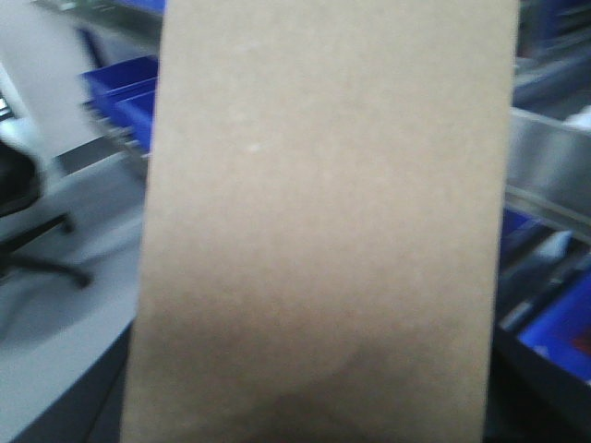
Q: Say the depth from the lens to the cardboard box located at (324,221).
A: Roughly 0.078 m.
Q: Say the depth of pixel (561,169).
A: Roughly 0.436 m.
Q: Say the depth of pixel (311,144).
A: Roughly 0.078 m.
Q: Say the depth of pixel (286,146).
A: Roughly 0.078 m.
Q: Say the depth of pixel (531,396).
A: Roughly 0.072 m.
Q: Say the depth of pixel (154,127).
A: Roughly 0.079 m.
